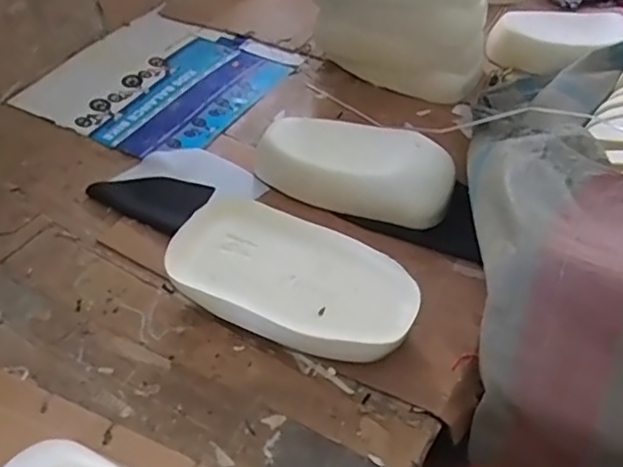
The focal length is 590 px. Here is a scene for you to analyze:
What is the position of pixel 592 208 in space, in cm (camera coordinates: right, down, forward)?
(39.5, -3.5, 79.9)

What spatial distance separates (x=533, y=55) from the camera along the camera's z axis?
1411mm

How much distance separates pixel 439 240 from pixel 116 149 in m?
0.695

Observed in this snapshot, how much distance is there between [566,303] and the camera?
720 mm

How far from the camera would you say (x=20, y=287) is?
976 mm

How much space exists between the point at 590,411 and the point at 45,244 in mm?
901

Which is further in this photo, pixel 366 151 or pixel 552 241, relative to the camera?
pixel 366 151

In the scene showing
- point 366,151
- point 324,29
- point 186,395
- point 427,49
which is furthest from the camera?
point 324,29

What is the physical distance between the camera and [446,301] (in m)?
0.932

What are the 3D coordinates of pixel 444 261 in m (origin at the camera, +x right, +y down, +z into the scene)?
(0.229, 0.048, 0.993)

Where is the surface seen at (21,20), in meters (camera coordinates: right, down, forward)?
(-0.655, -0.485, 1.377)

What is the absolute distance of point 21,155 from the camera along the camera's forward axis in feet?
4.078

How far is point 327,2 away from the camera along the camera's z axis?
1.260 m

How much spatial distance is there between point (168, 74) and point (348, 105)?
44.0 centimetres

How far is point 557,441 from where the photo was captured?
2.446 feet

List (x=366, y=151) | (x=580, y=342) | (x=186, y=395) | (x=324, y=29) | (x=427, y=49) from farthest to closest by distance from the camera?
(x=324, y=29), (x=427, y=49), (x=366, y=151), (x=186, y=395), (x=580, y=342)

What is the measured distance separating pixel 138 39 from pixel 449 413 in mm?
1263

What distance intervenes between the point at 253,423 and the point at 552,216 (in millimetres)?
492

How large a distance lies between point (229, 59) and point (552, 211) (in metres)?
0.949

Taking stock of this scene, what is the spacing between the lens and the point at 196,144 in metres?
1.245

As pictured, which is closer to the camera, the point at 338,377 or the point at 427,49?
the point at 338,377

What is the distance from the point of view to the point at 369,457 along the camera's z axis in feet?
2.493

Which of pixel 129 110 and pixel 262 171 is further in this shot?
pixel 129 110
